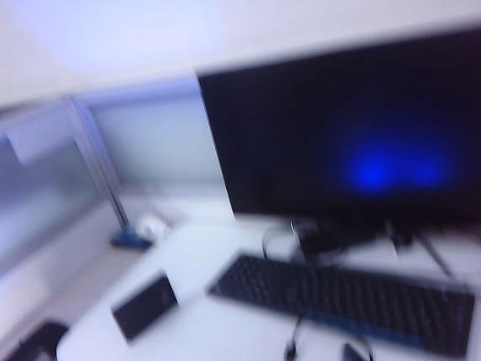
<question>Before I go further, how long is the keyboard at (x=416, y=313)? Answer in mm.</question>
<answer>Roughly 428 mm at its longest.</answer>
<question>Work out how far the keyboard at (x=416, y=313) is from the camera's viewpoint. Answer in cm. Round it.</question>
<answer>Approximately 58 cm.</answer>
